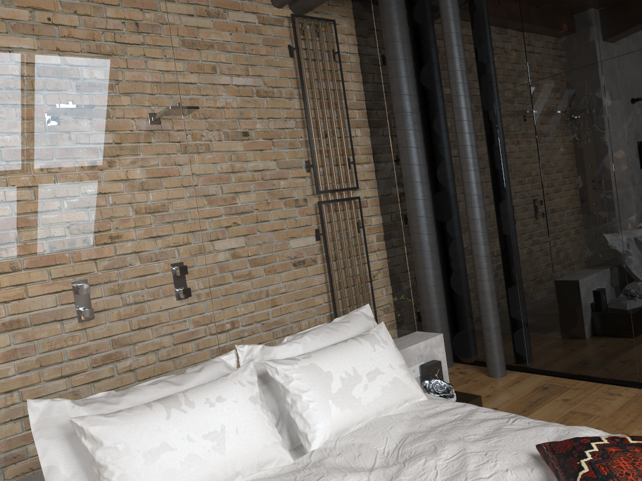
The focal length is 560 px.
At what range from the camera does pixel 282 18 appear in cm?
304

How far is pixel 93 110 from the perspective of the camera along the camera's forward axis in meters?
2.37

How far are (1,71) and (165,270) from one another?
40.5 inches

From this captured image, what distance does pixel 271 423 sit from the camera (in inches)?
85.0

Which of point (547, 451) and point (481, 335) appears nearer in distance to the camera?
point (547, 451)

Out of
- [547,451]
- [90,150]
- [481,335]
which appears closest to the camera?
[547,451]

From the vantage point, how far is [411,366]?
323cm

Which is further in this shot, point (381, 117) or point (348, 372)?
point (381, 117)

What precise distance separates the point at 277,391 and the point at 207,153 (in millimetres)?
1174

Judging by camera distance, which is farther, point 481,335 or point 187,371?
point 481,335

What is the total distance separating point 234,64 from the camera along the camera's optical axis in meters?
2.83

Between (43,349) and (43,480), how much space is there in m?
0.49

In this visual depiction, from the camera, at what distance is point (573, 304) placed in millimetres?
3693

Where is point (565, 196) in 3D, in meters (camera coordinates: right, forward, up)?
(1.60, 3.63, 0.28)

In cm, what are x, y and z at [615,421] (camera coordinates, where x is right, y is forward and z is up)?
(159, 300, -97)

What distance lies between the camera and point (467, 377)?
4060 mm

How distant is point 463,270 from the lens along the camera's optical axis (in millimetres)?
4339

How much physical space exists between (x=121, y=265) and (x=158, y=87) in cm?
84

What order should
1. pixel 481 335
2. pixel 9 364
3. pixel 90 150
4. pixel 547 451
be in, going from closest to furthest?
pixel 547 451, pixel 9 364, pixel 90 150, pixel 481 335

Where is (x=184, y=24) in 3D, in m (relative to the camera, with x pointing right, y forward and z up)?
(-0.66, 2.66, 1.04)

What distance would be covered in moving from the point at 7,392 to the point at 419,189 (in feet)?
10.0

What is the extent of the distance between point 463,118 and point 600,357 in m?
1.83

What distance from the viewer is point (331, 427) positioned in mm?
2270
